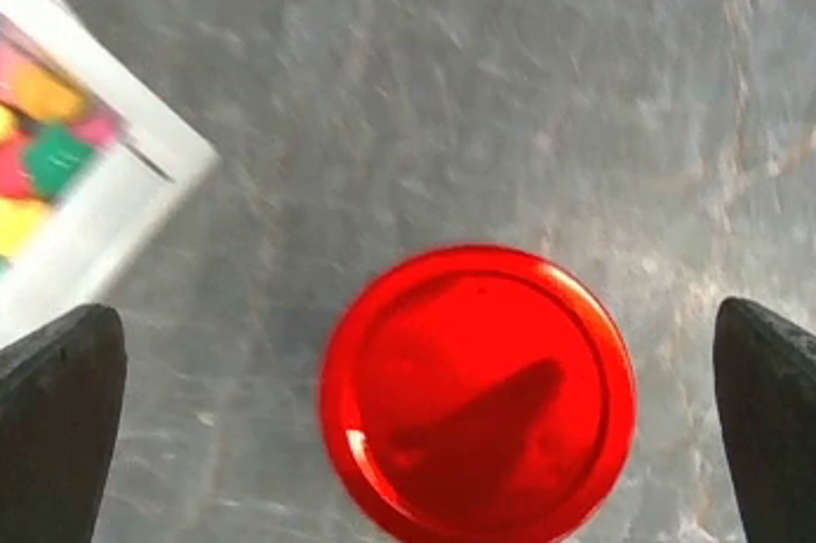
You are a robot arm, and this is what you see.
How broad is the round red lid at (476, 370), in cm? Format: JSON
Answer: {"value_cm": 6.0}
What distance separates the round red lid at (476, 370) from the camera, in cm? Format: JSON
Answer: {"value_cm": 19.4}
